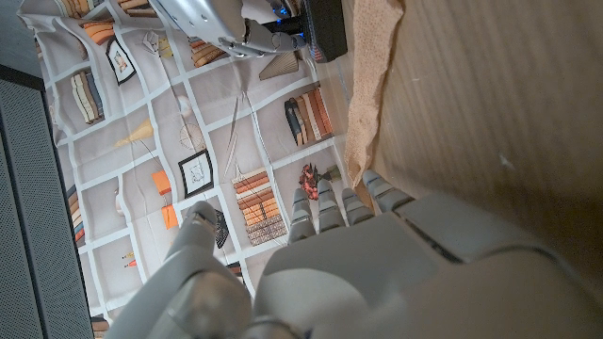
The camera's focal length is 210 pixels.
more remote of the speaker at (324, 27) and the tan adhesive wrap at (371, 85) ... The speaker
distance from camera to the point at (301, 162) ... 587 millimetres
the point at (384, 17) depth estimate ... 131 millimetres
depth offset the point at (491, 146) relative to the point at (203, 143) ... -534 millimetres
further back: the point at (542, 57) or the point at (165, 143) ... The point at (165, 143)
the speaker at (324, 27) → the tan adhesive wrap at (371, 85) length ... 105 millimetres
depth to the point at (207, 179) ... 611 millimetres
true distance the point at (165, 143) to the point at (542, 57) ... 726 millimetres
